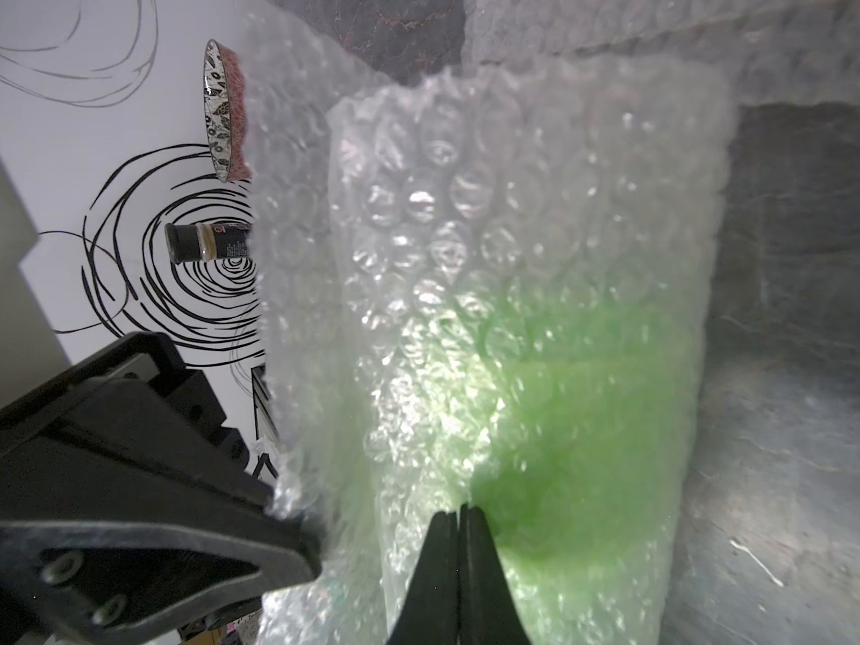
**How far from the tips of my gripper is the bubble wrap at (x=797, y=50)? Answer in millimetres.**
That's about 147 mm.

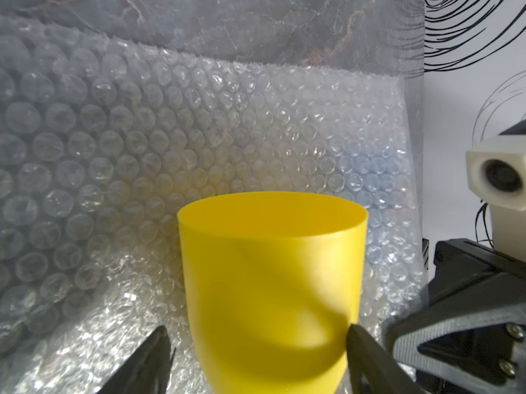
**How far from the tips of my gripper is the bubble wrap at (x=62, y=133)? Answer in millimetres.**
That's about 99 mm.

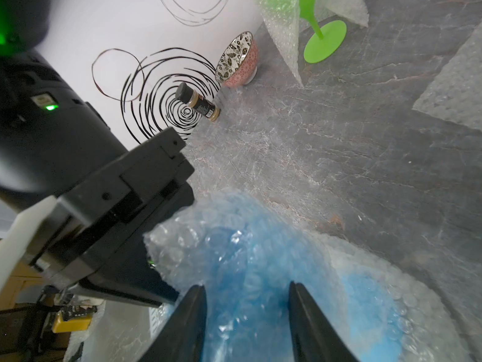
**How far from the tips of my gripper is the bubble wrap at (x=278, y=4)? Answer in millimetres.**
That's about 316 mm.

